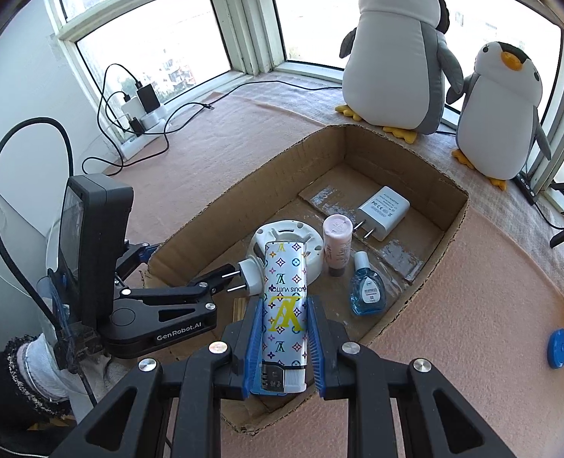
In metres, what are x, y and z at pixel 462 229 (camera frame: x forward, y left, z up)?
(0.212, -0.206, 0.003)

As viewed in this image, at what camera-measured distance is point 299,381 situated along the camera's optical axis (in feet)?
0.304

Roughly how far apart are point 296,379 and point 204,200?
258 millimetres

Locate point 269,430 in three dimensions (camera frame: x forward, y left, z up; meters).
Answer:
(0.141, 0.011, -0.165)

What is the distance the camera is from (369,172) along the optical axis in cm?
26.1

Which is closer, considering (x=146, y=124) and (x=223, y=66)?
(x=146, y=124)

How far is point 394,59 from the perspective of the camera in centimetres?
23.7

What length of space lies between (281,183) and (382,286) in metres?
0.142

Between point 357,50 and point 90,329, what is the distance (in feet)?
1.440

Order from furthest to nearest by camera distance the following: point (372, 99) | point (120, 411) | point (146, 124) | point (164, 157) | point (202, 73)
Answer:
1. point (202, 73)
2. point (146, 124)
3. point (164, 157)
4. point (372, 99)
5. point (120, 411)

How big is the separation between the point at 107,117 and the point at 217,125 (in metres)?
0.255

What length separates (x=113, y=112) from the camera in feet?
1.253

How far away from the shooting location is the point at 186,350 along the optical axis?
0.187m

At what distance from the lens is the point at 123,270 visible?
177 mm

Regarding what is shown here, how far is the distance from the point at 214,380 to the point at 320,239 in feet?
0.465

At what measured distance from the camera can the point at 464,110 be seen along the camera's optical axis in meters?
0.228

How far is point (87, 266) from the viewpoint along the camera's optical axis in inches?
3.58

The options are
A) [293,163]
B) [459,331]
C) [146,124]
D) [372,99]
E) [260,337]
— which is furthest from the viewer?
[146,124]

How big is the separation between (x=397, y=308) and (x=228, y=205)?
0.551 ft

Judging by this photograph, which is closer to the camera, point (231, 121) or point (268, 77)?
point (231, 121)

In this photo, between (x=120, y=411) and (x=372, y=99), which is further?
(x=372, y=99)

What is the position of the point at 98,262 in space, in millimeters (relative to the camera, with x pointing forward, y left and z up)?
(98, 99, -17)

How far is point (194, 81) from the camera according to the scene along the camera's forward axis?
52.2 cm
